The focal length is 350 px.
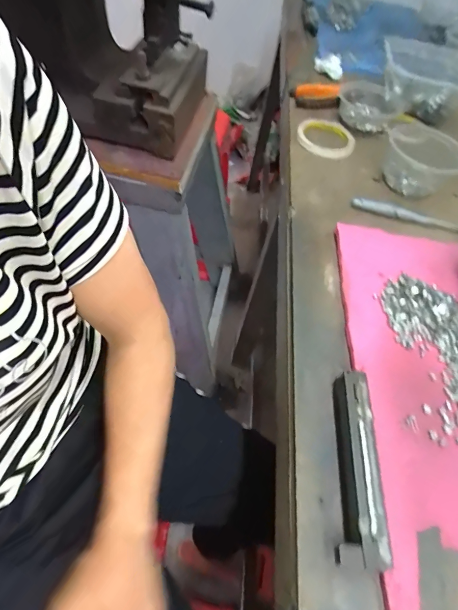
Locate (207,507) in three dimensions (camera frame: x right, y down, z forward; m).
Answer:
(-0.031, 0.287, 0.498)

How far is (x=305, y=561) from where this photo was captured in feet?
0.87

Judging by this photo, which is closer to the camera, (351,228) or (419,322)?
(419,322)

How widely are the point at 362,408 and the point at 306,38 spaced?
881 millimetres

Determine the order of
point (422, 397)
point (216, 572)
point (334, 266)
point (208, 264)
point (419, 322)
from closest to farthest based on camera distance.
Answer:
point (422, 397) → point (419, 322) → point (334, 266) → point (216, 572) → point (208, 264)

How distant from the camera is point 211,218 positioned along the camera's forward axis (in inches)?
37.30

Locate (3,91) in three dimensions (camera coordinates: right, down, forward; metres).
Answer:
(-0.119, -0.113, 0.185)

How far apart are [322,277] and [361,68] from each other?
64.2 cm

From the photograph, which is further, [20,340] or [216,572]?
[216,572]

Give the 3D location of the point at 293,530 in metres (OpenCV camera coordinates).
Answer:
(0.051, 0.177, 0.277)

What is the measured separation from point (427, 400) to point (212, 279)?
824 millimetres

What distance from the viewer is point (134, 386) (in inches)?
13.95

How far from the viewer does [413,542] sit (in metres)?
0.28

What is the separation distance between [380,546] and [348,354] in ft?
0.56

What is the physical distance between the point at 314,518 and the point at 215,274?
2.835ft

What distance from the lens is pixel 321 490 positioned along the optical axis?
29.9 centimetres

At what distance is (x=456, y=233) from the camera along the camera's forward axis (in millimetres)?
494

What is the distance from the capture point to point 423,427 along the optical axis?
32.7 centimetres

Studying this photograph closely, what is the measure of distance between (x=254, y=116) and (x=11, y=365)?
1.64m

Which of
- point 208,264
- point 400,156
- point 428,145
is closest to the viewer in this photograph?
point 400,156

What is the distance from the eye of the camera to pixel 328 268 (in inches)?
17.36

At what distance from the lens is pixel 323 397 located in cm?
34.4
